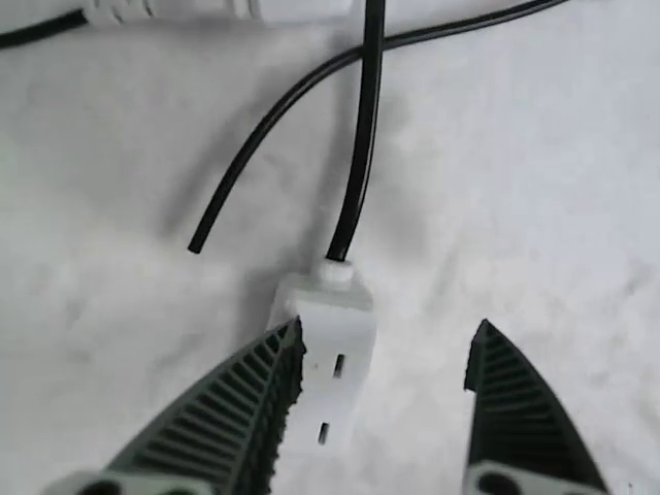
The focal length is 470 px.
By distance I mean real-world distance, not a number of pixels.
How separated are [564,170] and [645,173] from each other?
0.93 inches

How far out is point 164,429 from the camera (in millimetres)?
86

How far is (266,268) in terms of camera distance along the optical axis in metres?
0.139

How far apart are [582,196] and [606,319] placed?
0.044 m

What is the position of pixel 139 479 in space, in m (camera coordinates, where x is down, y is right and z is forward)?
(0.037, -0.029, 0.074)

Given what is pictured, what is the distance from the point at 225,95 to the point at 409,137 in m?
0.051

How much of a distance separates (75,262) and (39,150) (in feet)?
0.106

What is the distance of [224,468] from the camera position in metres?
0.085

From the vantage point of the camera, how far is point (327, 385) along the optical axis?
0.427 feet

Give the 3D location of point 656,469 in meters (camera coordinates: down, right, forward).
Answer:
(0.085, 0.125, 0.173)

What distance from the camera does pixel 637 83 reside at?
0.125 m

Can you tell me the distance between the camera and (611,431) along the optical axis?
166 mm

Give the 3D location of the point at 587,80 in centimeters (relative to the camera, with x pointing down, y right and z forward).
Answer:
(-4.4, 7.1, 12.6)

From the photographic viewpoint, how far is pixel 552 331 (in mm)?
150

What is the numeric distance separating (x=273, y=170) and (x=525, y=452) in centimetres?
8.9

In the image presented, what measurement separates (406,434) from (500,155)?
0.317 feet

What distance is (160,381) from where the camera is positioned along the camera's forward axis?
0.148 metres

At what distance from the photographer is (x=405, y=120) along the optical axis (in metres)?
0.128
